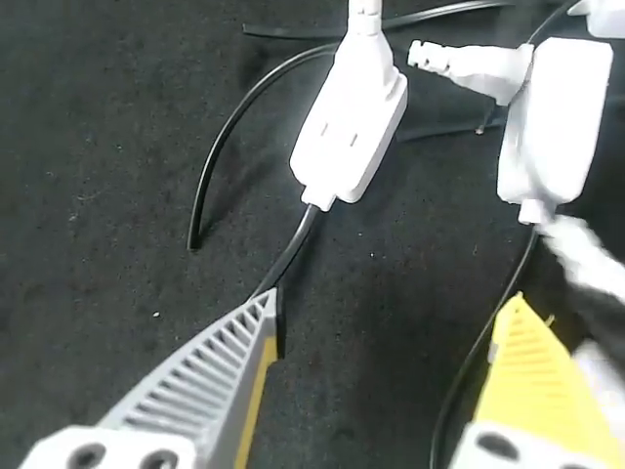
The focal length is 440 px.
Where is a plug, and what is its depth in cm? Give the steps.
Position in the image: (356, 111)
Endpoints: (319, 206), (384, 37)
Size in pixels = sqrt((384 - 319)**2 + (206 - 37)**2) = 181 px
Physical size ~ 6.3 cm
Depth = focal length * physical size / size in pixels = 440 * 6.3 / 181 = 15.3 cm
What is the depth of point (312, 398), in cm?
16.2
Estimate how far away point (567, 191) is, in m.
0.14
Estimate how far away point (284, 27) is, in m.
0.20
